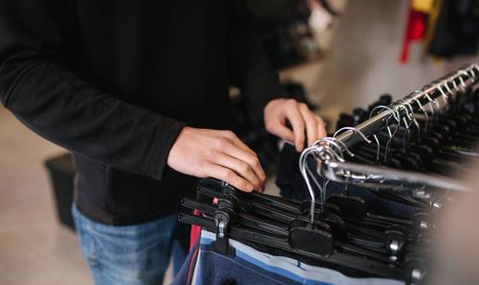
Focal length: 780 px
- Could you tell me how far apart the hanger hook near (353, 130) and the surface at (92, 198) really are?
- Roughly 0.62 m in a straight line.
- Checking: how far is the surface at (238, 43) from the surface at (287, 178)?
- Roughly 0.44 m in a straight line.
- depth from camera for the hanger hook near (353, 130)
- Somewhere near 1.32 m.
- Checking: how far is the surface at (287, 178) from my camera right now?
- Its depth is about 1.58 m.
- I want the one farther from the camera, the surface at (127, 42) or the surface at (238, 43).
- The surface at (238, 43), it's more distant.
